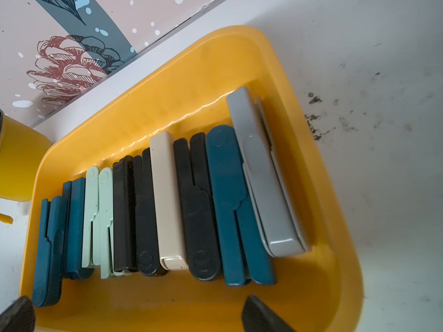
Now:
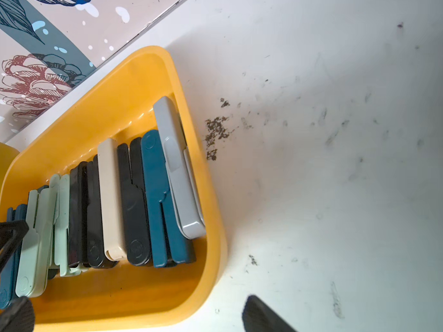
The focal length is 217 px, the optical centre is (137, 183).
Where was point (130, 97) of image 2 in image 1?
[192, 87]
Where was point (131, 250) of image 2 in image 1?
[195, 261]
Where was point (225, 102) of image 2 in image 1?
[315, 98]
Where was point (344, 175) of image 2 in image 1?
out of view
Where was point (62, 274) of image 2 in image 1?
[104, 276]
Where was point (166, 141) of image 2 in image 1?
[247, 139]
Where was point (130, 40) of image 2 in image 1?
[179, 24]
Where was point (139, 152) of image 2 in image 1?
[204, 149]
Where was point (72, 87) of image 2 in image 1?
[108, 73]
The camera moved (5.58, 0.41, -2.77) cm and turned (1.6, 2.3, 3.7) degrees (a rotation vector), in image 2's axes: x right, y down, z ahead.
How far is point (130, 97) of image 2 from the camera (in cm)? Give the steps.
Match in image 1: (192, 87)
Lens distortion: small, but non-square pixels can throw off triangulation
Depth by eye ≈ 28.0 cm
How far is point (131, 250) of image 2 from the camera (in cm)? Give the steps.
Match in image 1: (195, 261)
Lens distortion: small, but non-square pixels can throw off triangulation
Depth by eye ≈ 22.5 cm
